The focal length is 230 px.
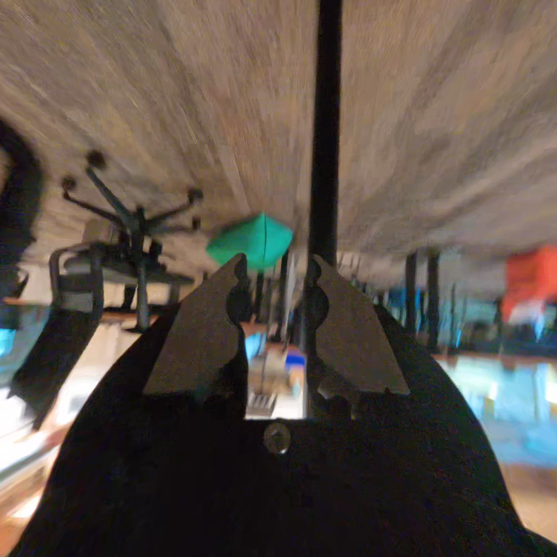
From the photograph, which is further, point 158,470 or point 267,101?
point 267,101

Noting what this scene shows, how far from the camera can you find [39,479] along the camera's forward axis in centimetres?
334.7

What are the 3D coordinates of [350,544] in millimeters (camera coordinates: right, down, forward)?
(12, 43, 38)

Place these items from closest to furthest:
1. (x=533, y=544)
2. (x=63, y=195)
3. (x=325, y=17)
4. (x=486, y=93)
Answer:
(x=533, y=544), (x=325, y=17), (x=486, y=93), (x=63, y=195)

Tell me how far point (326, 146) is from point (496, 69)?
623 mm

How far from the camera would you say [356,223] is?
1.399 m

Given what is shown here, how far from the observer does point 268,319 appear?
199.1 cm

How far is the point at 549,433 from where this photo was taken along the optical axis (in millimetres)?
4334

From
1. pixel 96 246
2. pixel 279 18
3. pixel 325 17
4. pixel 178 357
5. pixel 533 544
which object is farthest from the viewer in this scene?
pixel 96 246

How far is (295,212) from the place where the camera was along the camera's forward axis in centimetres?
131.6

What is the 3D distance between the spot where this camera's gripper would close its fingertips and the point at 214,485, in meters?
0.122

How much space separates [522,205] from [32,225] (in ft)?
5.290

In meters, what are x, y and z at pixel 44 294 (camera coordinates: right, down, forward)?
(-3.668, 0.252, 3.663)

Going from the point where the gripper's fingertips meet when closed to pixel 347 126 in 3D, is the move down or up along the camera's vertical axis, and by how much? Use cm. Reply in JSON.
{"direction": "up", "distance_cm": 44.6}

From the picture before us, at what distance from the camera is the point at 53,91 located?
2.185 feet

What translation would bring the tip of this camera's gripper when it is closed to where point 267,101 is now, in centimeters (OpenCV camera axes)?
(-2.9, -47.3, 49.0)

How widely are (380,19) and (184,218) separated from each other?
4.463 feet

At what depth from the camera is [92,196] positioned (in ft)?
4.305

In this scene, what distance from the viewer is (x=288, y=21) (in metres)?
0.464

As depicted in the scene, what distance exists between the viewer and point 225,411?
0.059m

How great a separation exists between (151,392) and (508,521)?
0.080 meters

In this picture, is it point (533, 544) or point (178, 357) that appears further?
point (178, 357)

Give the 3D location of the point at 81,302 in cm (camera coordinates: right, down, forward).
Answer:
(-85.9, 10.4, 101.8)

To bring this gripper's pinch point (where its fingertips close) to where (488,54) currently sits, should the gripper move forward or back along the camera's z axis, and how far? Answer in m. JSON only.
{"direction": "forward", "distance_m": 0.337}

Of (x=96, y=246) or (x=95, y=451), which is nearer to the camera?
(x=95, y=451)

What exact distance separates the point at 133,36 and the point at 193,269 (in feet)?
10.409

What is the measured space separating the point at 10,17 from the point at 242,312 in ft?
4.643
